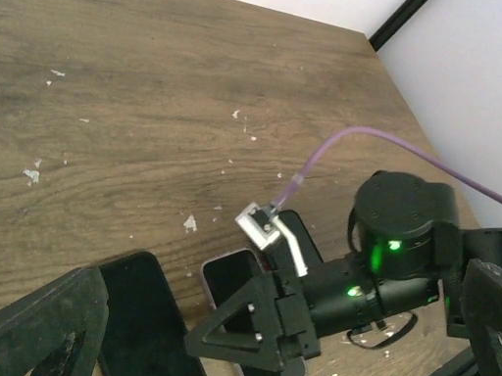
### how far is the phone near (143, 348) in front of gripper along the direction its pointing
156 millimeters.

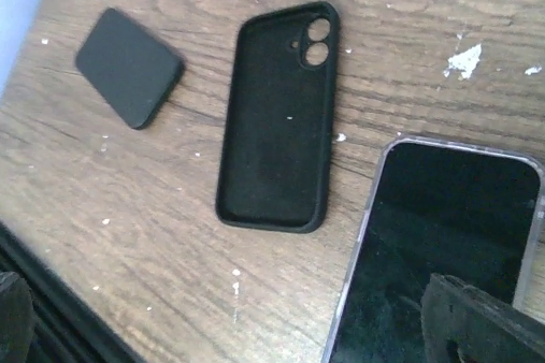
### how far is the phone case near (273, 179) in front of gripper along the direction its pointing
166 millimeters.

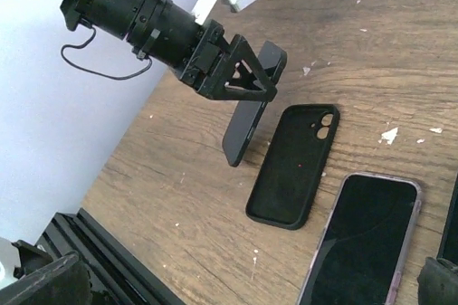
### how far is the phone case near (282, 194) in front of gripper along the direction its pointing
264 millimeters.

